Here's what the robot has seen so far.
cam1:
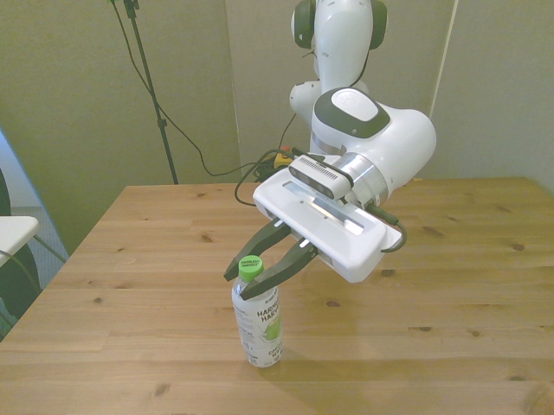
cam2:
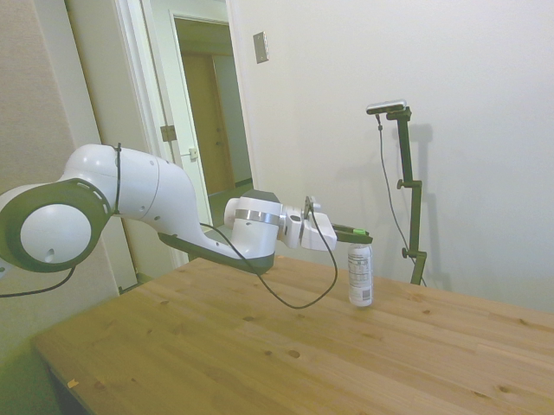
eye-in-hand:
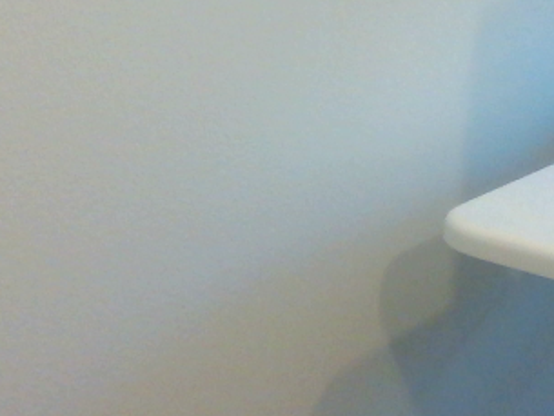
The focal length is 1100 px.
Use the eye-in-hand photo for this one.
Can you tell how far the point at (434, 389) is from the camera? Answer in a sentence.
Measured from the camera, the point at (434, 389) is 108.0 cm away.
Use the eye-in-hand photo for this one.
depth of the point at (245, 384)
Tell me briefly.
The camera depth at the point at (245, 384) is 82.7 cm.
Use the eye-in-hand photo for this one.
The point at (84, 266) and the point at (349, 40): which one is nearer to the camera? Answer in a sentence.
From the camera's viewpoint, the closer of the point at (84, 266) and the point at (349, 40) is the point at (84, 266).
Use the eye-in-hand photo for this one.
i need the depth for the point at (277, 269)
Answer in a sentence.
The point at (277, 269) has a depth from the camera of 82.5 cm.
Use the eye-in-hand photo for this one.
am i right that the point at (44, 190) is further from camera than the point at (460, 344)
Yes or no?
no
